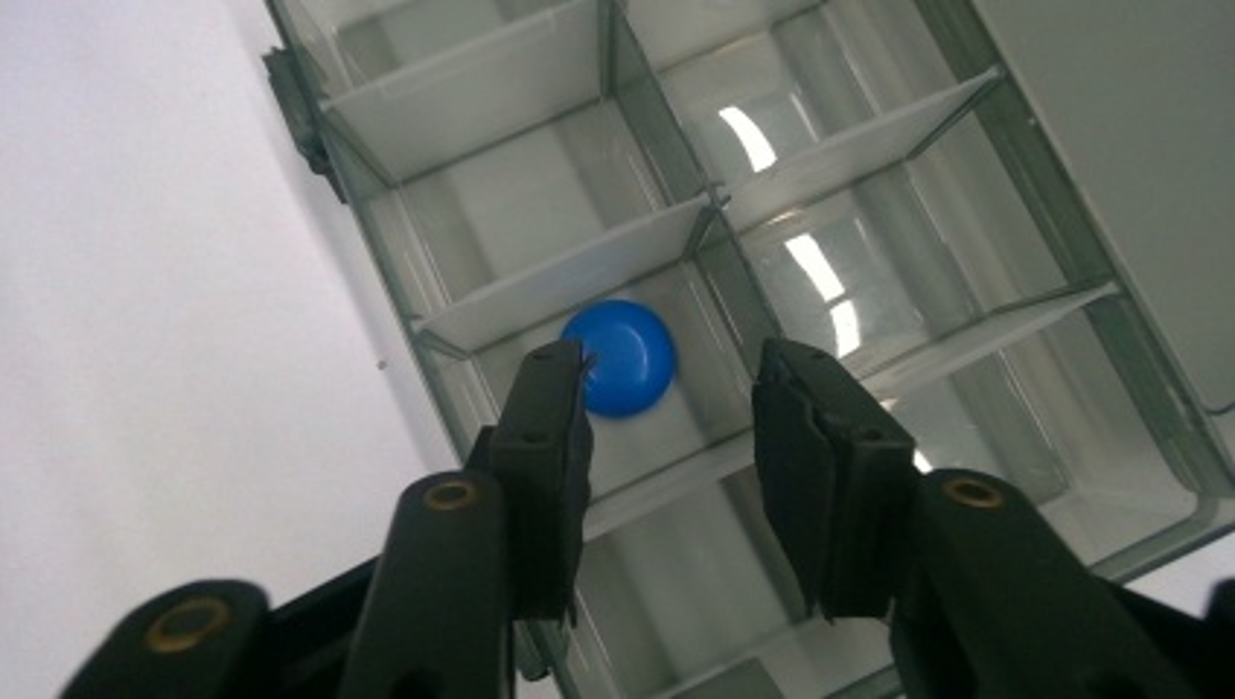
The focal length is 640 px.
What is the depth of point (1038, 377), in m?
0.16
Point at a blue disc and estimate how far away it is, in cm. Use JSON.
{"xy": [618, 330], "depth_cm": 14.7}
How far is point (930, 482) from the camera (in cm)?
6.7
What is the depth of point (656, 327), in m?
0.15
